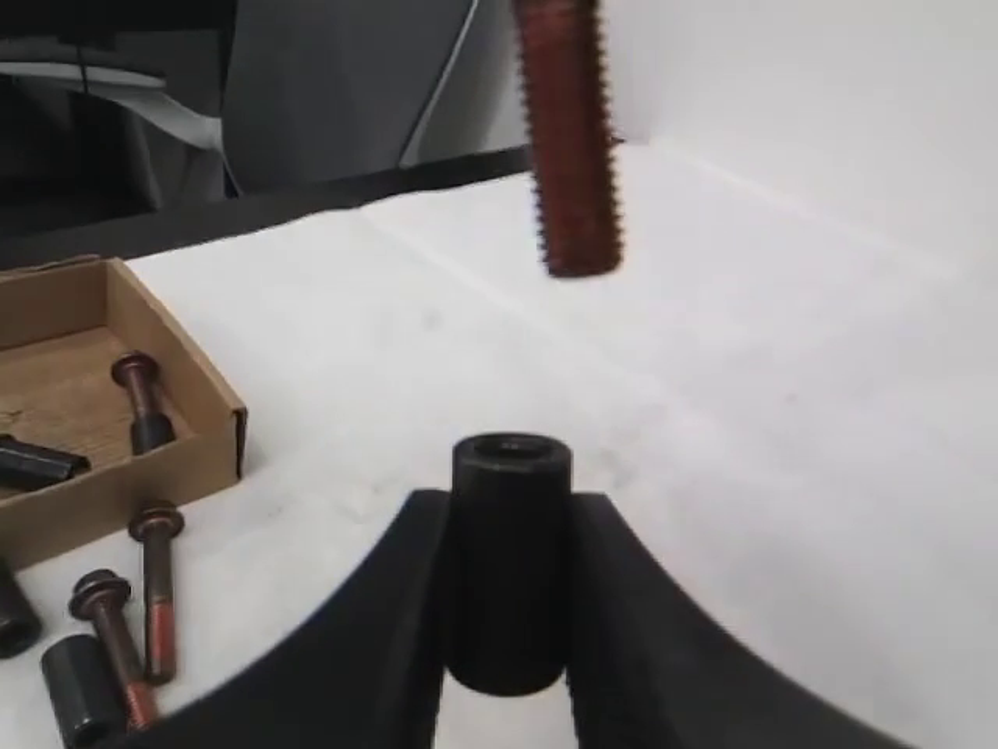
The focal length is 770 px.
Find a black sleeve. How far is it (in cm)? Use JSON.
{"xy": [510, 585], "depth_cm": 10.2}
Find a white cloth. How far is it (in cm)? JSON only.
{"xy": [780, 406], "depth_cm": 46.0}
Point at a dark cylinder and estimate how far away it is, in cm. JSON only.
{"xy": [35, 462], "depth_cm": 31.7}
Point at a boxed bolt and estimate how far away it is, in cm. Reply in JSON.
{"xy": [138, 392], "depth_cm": 36.7}
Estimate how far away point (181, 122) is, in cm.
119.7
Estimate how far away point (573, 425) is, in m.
0.42
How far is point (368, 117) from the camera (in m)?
0.95
